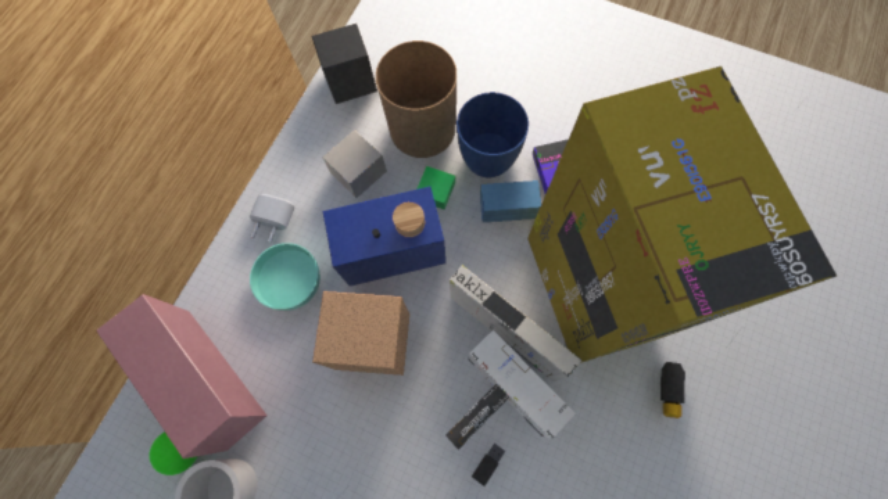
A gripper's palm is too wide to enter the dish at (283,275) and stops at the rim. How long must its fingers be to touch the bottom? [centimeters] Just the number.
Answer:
1.5
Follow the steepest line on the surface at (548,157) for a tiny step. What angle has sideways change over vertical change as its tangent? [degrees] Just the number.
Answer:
90
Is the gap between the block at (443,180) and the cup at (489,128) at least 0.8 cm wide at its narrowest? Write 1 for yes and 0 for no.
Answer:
1
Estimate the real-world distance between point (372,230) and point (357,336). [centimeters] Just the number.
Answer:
9.3
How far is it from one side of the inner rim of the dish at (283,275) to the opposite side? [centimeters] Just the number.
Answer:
6.6
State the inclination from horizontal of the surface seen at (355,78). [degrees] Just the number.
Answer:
90
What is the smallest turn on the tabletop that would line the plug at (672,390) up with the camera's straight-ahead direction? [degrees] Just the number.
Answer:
13
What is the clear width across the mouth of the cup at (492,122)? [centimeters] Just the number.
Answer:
6.8
